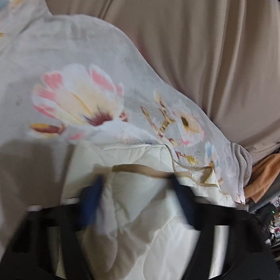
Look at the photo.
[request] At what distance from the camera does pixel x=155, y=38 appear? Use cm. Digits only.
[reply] 32.3
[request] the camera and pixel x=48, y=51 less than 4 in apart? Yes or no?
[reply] no
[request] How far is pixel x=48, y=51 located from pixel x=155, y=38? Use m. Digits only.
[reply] 0.307
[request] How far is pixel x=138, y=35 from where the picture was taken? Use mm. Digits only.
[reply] 320
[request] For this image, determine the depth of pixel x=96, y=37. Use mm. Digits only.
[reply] 249
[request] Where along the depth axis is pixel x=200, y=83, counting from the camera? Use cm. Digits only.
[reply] 43.1
